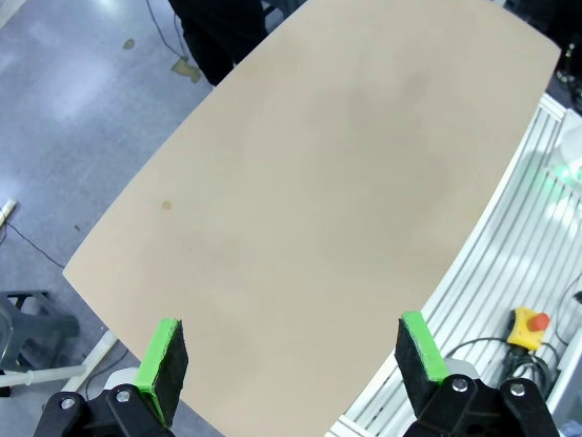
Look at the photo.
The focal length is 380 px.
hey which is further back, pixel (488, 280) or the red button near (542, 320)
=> pixel (488, 280)
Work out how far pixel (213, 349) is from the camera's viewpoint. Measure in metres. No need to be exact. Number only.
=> 0.64
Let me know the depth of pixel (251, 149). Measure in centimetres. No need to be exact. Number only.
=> 74
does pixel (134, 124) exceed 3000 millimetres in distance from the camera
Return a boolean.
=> false
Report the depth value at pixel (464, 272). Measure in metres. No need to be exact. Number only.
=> 0.78
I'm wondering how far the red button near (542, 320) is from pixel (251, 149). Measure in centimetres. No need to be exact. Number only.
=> 69
